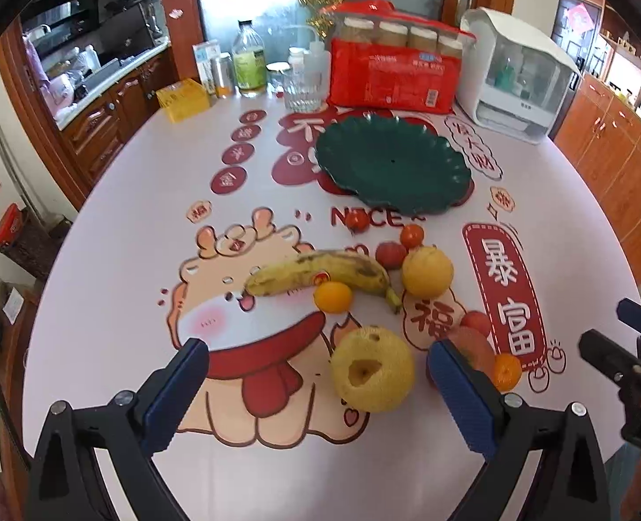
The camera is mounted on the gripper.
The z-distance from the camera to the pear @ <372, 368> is 19.0 centimetres.
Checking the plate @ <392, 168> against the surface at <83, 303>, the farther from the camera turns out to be the plate @ <392, 168>.
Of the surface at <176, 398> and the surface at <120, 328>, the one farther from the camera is the surface at <120, 328>.
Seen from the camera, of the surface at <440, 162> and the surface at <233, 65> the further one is the surface at <233, 65>.
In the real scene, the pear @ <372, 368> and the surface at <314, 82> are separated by 49.9 centimetres, point to point.
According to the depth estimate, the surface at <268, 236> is 31.3 centimetres from the camera.
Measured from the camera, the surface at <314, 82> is 44.5 centimetres away.
